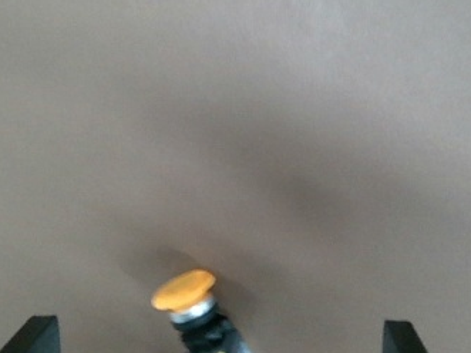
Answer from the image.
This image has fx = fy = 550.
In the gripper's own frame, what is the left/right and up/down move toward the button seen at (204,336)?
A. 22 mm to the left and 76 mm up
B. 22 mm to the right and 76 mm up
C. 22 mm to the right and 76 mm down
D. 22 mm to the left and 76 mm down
D
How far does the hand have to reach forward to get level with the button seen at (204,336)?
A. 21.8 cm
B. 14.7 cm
B
